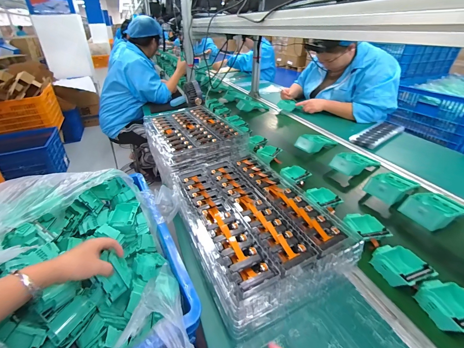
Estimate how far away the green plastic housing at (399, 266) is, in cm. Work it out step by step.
Endpoints: (369, 261), (438, 274)
Real size ~ 14.3 cm
Size in pixels = sqrt((438 - 369)**2 + (274 - 261)**2) = 70 px
Focal length ~ 220 px
Depth = focal length * real size / size in pixels = 220 * 14.3 / 70 = 44.9 cm
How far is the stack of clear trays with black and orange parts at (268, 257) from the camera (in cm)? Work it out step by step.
Endpoints: (220, 157), (286, 313)
Real size ~ 41.3 cm
Size in pixels = sqrt((286 - 220)**2 + (313 - 157)**2) = 169 px
Depth = focal length * real size / size in pixels = 220 * 41.3 / 169 = 53.8 cm
